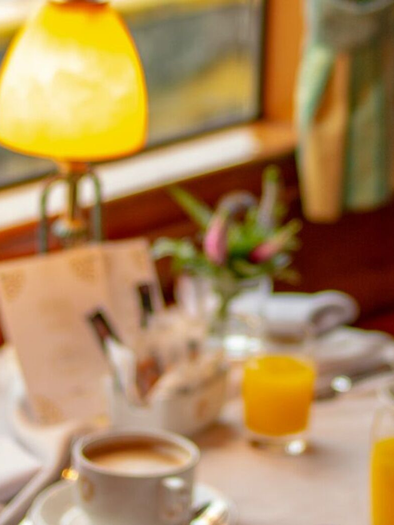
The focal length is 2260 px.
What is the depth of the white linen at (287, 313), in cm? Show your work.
Edge pixels: (232, 313), (358, 308)
Physical size ≈ 12.2 cm
Size in pixels = sqrt((358 - 232)^2 + (313 - 308)^2) = 126 px
Depth = focal length * physical size / size in pixels = 2260 * 12.2 / 126 = 218.8 cm
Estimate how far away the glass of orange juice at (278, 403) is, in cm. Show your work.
Edge pixels: (285, 353), (285, 453)
Physical size ≈ 8.6 cm
Size in pixels = 453 - 353 = 100 px
Depth = focal length * physical size / size in pixels = 2260 * 8.6 / 100 = 194.4 cm
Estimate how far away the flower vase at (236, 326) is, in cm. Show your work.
Edge pixels: (176, 292), (271, 292)
Physical size ≈ 9.1 cm
Size in pixels = 271 - 176 = 95 px
Depth = focal length * physical size / size in pixels = 2260 * 9.1 / 95 = 216.5 cm
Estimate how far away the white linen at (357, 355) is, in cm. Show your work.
Edge pixels: (314, 343), (393, 341)
Physical size ≈ 7.5 cm
Size in pixels = sqrt((393 - 314)^2 + (343 - 341)^2) = 79 px
Depth = focal length * physical size / size in pixels = 2260 * 7.5 / 79 = 214.6 cm
